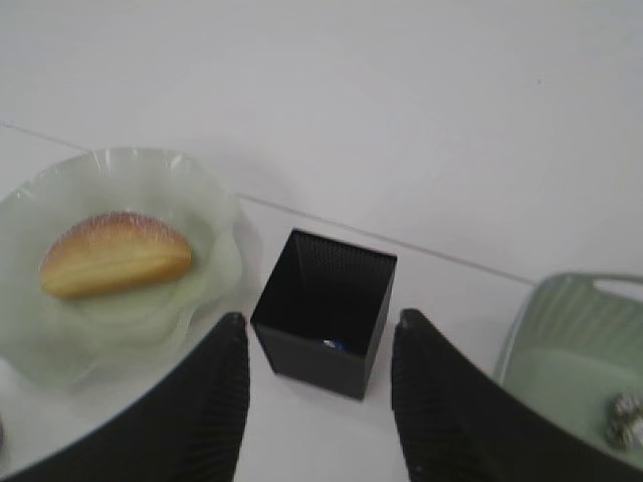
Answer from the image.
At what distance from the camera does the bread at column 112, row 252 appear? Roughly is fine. 15 inches
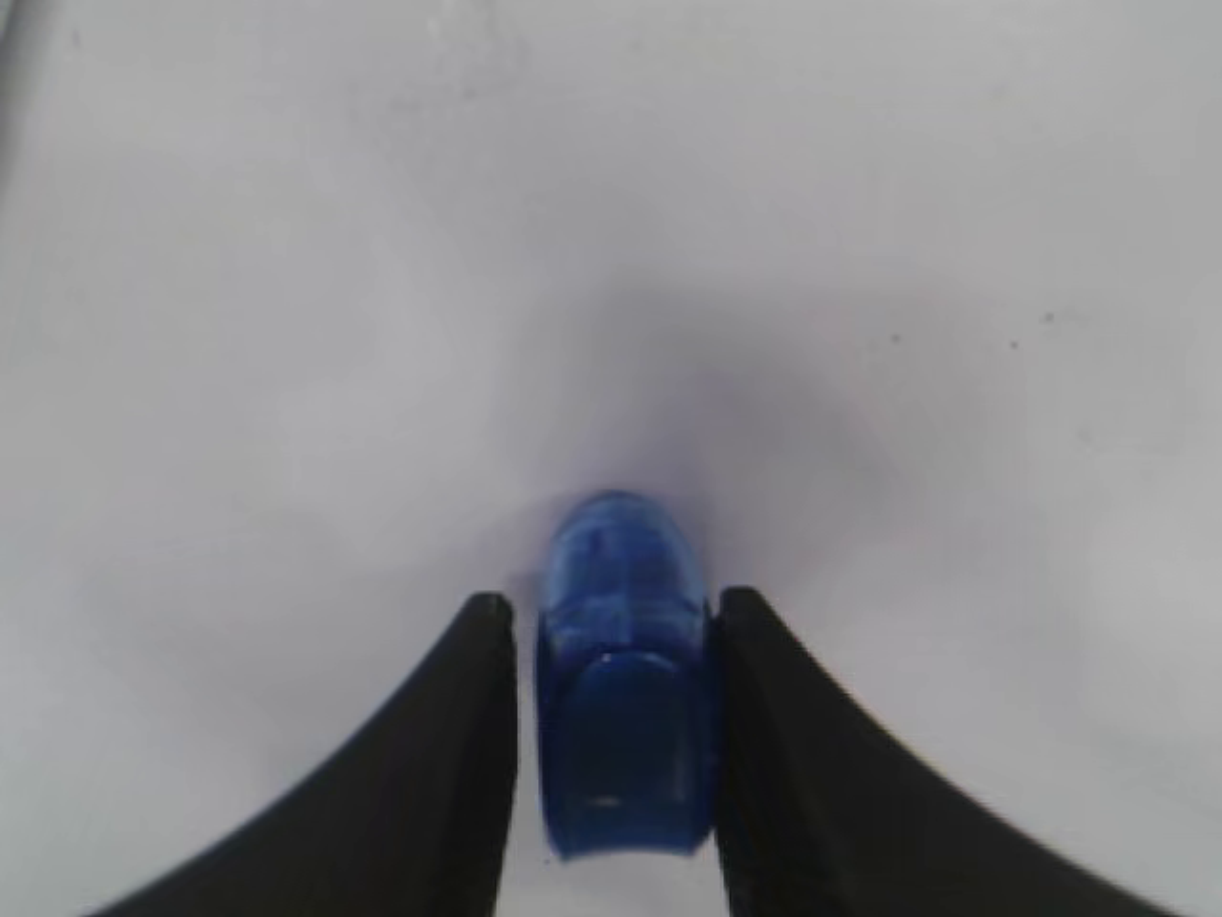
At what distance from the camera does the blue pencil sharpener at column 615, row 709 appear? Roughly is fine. 4 inches
